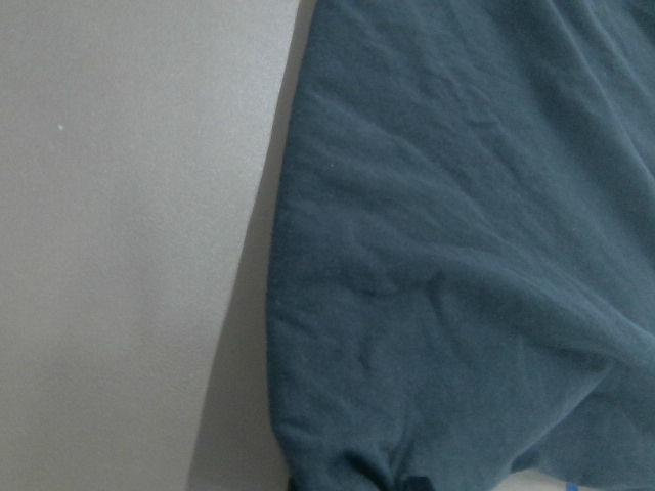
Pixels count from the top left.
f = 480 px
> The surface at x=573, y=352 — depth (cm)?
approximately 22.8 cm
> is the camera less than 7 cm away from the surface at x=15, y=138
no
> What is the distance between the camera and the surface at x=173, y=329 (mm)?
approximately 155 mm
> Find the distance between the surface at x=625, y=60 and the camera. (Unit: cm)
approximately 30.6 cm
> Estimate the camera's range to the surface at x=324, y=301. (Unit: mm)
approximately 180 mm
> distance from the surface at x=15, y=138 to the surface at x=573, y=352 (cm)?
approximately 24.2 cm
